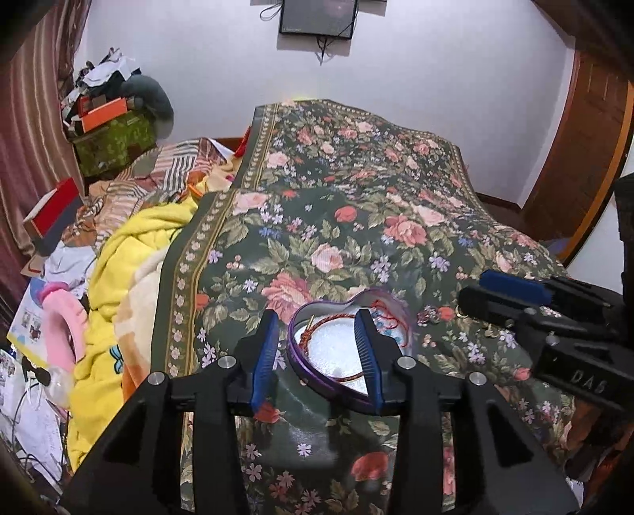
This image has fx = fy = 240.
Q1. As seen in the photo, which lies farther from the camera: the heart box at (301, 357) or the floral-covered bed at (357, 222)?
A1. floral-covered bed

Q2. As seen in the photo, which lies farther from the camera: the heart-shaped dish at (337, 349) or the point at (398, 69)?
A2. point at (398, 69)

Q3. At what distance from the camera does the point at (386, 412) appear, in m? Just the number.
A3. 0.065

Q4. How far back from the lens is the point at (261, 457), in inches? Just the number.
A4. 5.1

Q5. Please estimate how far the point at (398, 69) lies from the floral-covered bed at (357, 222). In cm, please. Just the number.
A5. 142.3

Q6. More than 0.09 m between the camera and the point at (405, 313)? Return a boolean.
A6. true

